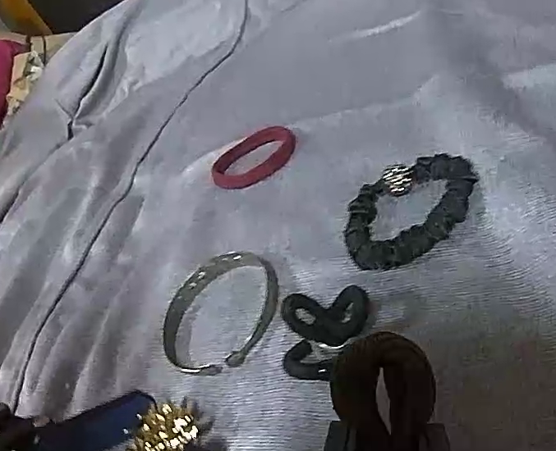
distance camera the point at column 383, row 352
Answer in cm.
Approximately 12.4 centimetres

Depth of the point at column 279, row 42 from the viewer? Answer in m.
Approximately 0.463 metres

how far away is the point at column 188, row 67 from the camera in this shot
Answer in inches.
Approximately 22.8 inches

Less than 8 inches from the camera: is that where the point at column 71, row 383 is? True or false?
False

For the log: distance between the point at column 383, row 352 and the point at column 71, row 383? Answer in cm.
Approximately 21.4 centimetres

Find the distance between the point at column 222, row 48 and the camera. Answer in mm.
Approximately 564 millimetres

